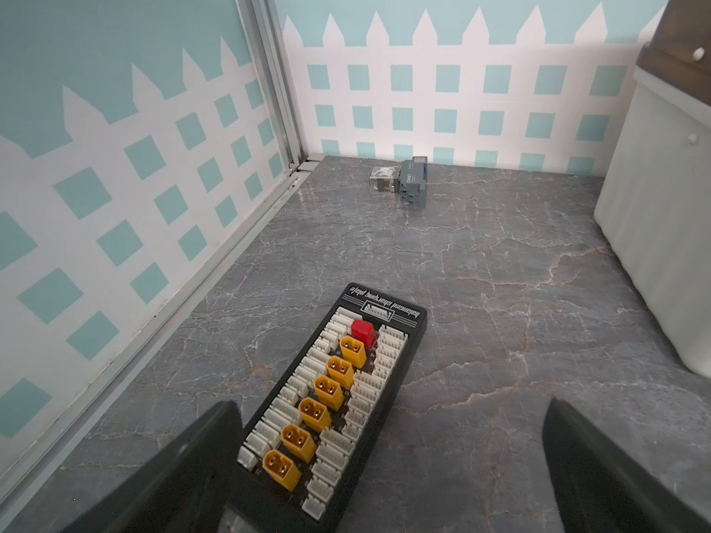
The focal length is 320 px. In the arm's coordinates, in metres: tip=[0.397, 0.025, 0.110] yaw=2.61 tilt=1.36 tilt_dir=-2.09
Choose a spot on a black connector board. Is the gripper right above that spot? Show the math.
Black connector board: at (275, 508)
Spot straight below the gripper: (396, 518)
Gap right in the picture ≈ -0.058 m
Gap up in the picture ≈ 0.000 m
Picture right, in the arm's axes = (cos(yaw), sin(yaw)) = (cos(2.61), sin(2.61)) = (-0.862, 0.507)
Picture up, in the arm's axes = (-sin(yaw), cos(yaw)) = (-0.507, -0.862)
Move = gap right * picture right + gap up * picture up = -0.058 * (-0.862, 0.507) + 0.000 * (-0.507, -0.862) = (0.050, -0.029) m
New position = tip + move = (0.397, 0.025) + (0.050, -0.029) = (0.447, -0.004) m
Length of the move = sqrt(0.050^2 + (-0.029)^2) = 0.058 m
Lined up (within 0.02 m)? 0.058 >= 0.02, so no
